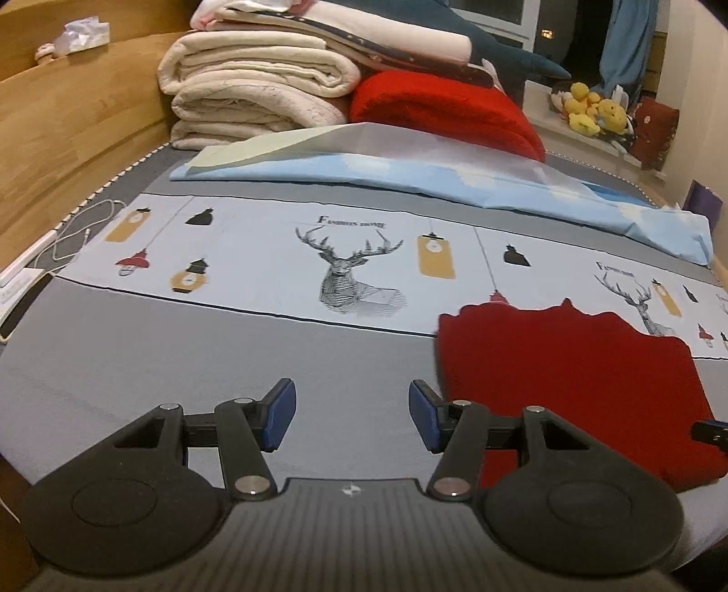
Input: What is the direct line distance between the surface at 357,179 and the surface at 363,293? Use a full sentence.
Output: The direct distance between the surface at 357,179 and the surface at 363,293 works out to 14 inches.
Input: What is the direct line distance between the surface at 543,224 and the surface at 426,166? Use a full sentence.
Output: The direct distance between the surface at 543,224 and the surface at 426,166 works out to 13 inches.
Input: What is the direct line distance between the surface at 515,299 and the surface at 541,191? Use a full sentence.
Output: The direct distance between the surface at 515,299 and the surface at 541,191 works out to 20 inches.
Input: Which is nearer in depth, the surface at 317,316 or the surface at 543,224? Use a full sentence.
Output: Between the surface at 317,316 and the surface at 543,224, the lens is nearest to the surface at 317,316.
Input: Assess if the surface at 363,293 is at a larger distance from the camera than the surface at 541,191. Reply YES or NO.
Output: NO
